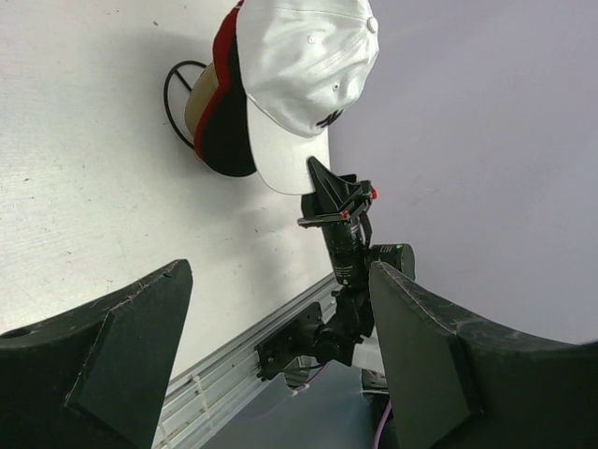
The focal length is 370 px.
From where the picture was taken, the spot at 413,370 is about 9.4cm away.
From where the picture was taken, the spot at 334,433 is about 81.2cm away.
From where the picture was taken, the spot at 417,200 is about 80.7cm away.
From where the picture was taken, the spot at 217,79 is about 43.3cm away.
